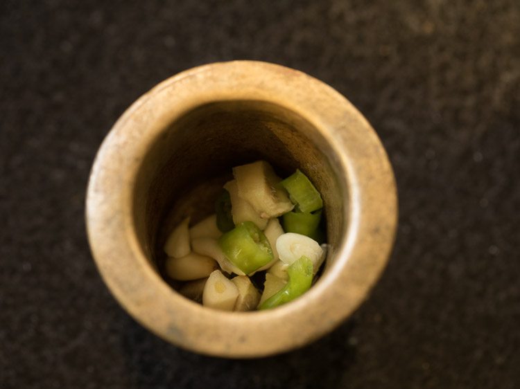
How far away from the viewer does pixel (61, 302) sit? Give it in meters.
0.414 meters
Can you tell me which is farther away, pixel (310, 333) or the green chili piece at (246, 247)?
The green chili piece at (246, 247)
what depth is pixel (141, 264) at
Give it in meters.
0.283 meters
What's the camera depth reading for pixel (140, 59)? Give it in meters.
0.424 meters
